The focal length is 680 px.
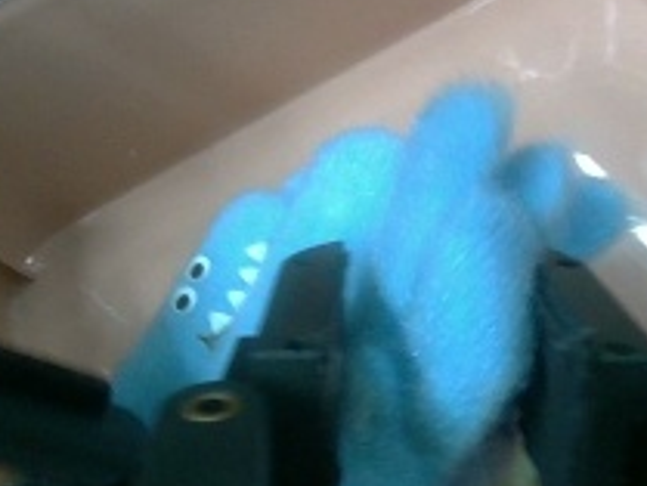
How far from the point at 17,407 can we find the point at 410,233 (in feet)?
0.186

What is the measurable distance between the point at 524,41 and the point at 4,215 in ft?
0.557

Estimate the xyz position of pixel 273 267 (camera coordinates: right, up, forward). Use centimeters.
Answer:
(-0.8, -0.4, 11.0)

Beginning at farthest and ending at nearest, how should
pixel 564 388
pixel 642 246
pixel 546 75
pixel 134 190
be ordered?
1. pixel 134 190
2. pixel 546 75
3. pixel 642 246
4. pixel 564 388

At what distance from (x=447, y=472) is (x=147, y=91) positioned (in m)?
0.155

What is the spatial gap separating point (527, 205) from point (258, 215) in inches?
1.89

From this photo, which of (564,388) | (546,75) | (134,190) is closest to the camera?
(564,388)

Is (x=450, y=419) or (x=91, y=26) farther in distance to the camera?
(x=91, y=26)

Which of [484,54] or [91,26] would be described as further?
[484,54]

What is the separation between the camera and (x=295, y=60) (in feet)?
0.698

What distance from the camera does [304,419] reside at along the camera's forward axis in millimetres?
73

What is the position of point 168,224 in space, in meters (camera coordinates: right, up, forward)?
(-0.049, 0.006, 0.220)

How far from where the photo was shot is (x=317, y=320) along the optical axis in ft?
0.264

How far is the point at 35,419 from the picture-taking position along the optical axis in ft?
0.287

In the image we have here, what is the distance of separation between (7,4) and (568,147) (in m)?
0.149

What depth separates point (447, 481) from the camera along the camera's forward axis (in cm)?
8.1

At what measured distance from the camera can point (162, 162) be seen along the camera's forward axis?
22.4cm

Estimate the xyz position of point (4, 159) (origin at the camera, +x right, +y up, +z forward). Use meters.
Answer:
(-0.092, 0.024, 0.200)

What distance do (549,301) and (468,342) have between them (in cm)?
1.2

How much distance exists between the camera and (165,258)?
215mm

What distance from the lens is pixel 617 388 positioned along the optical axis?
0.070 meters

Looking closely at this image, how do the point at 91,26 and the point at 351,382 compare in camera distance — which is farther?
the point at 91,26

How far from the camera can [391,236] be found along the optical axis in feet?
0.312
